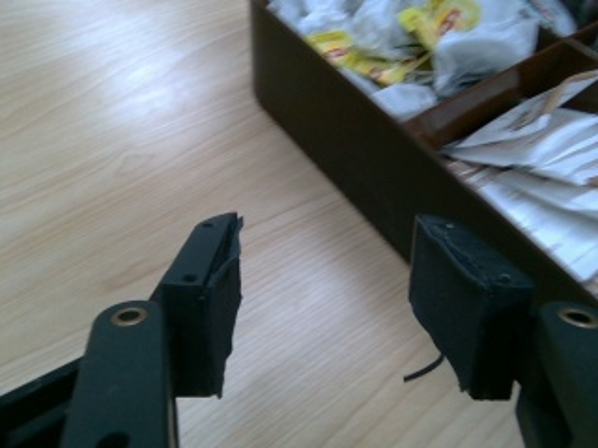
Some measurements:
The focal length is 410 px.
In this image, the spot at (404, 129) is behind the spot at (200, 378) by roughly 7 centimetres.
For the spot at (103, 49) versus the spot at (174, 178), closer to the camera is the spot at (174, 178).
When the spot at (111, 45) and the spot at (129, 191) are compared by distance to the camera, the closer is the spot at (129, 191).
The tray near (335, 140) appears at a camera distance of 19 centimetres.
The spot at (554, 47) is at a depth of 20 centimetres.
